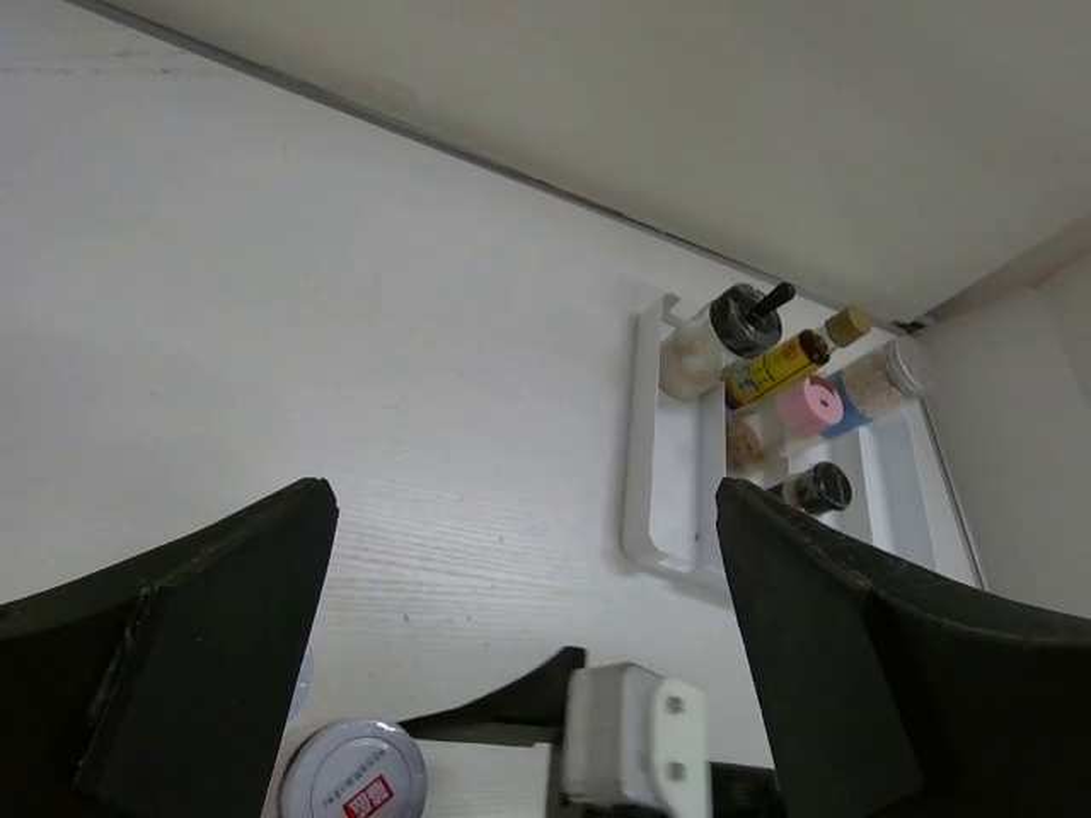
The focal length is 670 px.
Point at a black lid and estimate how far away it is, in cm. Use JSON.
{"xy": [744, 316], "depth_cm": 54.6}
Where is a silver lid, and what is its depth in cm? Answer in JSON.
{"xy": [911, 367], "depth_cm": 57.2}
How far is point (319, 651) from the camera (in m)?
0.389
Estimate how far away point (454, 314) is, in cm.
54.1
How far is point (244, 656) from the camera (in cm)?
10.3
